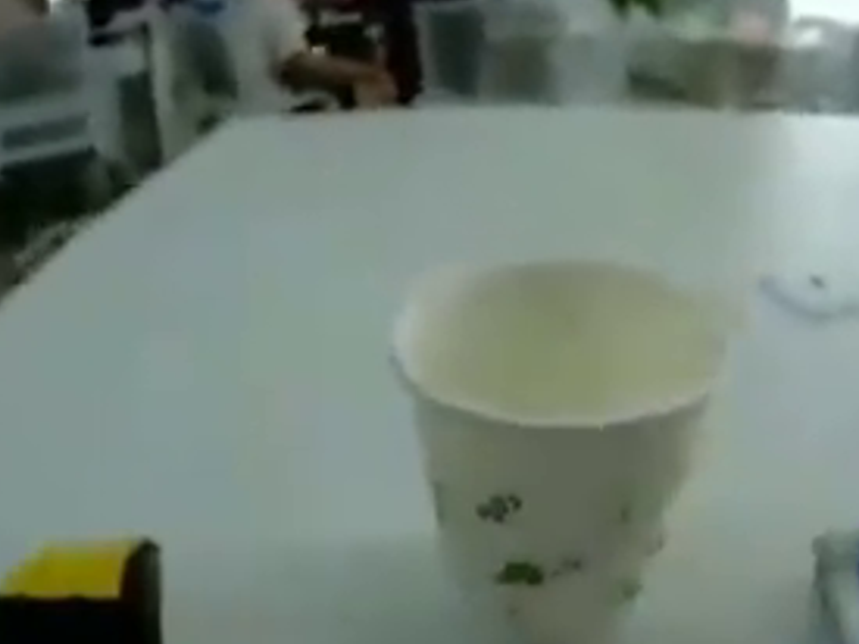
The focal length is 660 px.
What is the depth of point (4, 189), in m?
2.159
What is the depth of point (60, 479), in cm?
18.4
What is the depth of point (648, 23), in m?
3.033
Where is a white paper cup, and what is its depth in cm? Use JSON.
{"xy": [566, 457], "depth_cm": 11.5}
